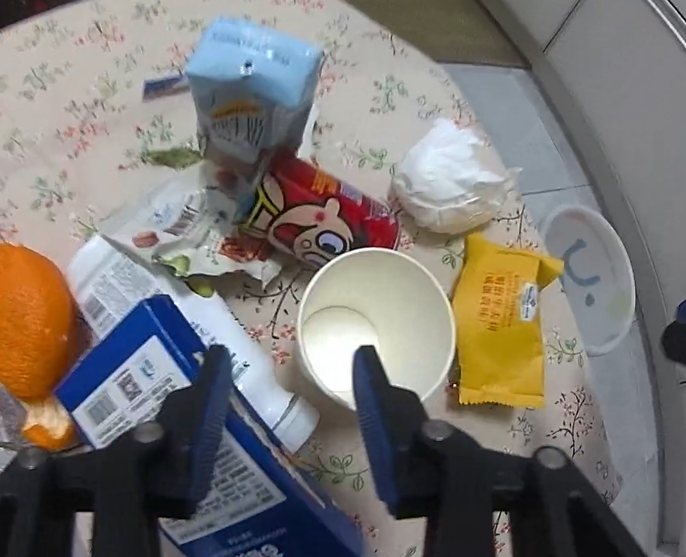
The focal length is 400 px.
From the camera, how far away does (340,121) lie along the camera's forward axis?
0.940 feet

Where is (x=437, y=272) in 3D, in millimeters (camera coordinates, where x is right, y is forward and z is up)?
(66, 267, 4)

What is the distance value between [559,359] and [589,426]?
68 mm

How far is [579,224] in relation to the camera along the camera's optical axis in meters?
0.452

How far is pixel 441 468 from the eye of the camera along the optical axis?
0.074 meters

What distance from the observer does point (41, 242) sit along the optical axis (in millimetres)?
210

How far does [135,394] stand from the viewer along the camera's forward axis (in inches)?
6.12

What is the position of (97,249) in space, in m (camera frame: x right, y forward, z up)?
(-0.129, 0.179, 0.015)

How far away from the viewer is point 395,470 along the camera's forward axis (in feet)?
0.248

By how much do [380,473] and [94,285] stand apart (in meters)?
0.177

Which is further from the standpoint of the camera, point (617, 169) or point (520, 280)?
point (617, 169)

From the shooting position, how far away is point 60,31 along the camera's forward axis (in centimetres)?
25.4

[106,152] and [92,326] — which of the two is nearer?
[92,326]

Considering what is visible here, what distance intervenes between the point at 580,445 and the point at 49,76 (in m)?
0.543

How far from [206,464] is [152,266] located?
0.143 metres

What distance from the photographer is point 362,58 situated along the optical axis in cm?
31.5

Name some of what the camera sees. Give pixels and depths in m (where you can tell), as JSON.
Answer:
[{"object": "white bottle", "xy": [204, 330]}, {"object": "flowered table", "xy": [5, 113], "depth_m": 0.219}, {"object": "light blue carton", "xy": [253, 96], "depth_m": 0.140}, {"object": "dark blue box", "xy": [252, 489], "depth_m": 0.152}, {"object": "white tissue wad", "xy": [449, 176], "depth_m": 0.236}, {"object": "paper cup", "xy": [374, 326]}]
